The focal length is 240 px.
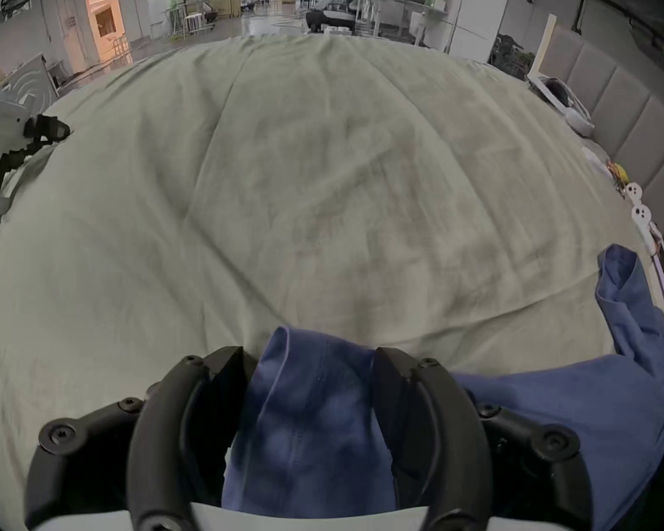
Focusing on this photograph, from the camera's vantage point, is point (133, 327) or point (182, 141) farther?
point (182, 141)

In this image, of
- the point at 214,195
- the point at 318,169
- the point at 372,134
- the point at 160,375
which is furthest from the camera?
the point at 372,134

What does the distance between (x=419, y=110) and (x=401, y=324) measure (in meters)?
0.25

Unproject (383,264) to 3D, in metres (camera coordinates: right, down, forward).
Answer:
(0.029, 0.000, 0.132)

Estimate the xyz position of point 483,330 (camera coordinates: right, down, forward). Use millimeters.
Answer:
(87, 38, 120)

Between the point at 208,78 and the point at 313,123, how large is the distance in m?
0.22

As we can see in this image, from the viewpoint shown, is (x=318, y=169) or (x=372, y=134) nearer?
(x=318, y=169)

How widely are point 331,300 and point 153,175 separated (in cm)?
16.8

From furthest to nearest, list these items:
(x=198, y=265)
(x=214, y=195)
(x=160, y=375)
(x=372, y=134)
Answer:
(x=372, y=134) > (x=214, y=195) > (x=198, y=265) > (x=160, y=375)

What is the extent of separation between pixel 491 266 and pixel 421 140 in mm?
134

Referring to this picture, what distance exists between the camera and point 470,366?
111 millimetres

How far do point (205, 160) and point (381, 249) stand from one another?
148mm

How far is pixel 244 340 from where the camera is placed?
0.364 ft

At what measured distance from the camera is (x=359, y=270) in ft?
0.42

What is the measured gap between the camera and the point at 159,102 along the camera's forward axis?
213 millimetres

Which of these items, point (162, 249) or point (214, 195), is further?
point (214, 195)

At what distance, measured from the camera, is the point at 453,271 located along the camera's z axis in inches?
5.33

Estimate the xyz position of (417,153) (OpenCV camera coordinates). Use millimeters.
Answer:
(76, -95, 188)

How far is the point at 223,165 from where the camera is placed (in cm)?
15.8

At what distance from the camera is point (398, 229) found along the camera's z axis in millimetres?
145

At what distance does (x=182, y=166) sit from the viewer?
155 millimetres

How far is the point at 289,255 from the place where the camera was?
0.13 meters

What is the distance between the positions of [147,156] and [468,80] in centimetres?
58.7
